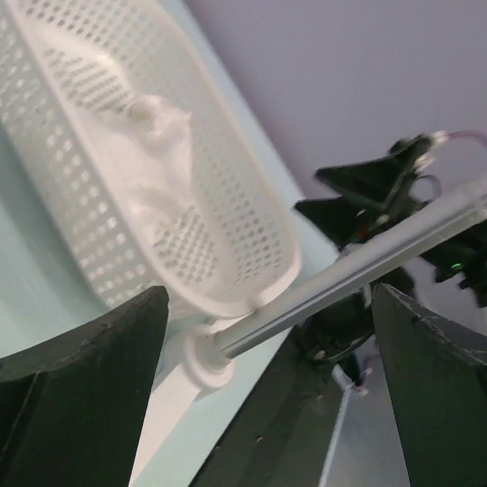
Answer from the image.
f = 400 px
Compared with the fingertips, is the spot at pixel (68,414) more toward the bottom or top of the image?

bottom

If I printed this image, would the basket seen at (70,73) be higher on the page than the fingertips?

yes

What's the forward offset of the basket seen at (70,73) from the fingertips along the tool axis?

30.0 cm

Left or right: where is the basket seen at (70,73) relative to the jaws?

left

